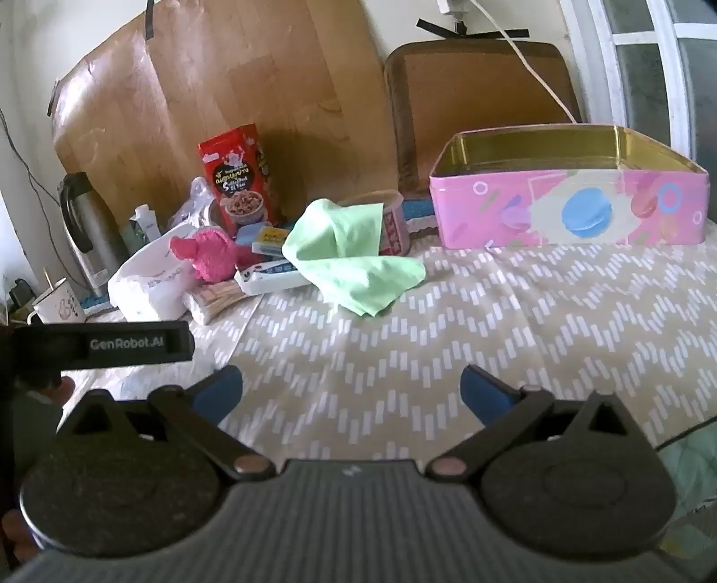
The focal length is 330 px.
- Which is closer to where the photo was taken from, the spot at [598, 289] or the spot at [140, 380]?
- The spot at [598, 289].
- Depth of the spot at [380, 472] from the viewer (mm)?
- 55 mm.
- How far is the spot at [259, 284] from where the picture was taken (mm)?
- 288 mm.
- whats closer to the camera the spot at [220, 16] or the spot at [218, 278]
- The spot at [218, 278].
- Estimate the distance between the camera and the spot at [434, 226]. Answer in mm.
- 361 mm.
- I want to know how far the spot at [380, 472] is from the spot at [218, 278]. Answer in mm.
- 319 mm.
- How far do you reckon the spot at [140, 380] is from the spot at [434, 226] (mm)?
- 344 mm.
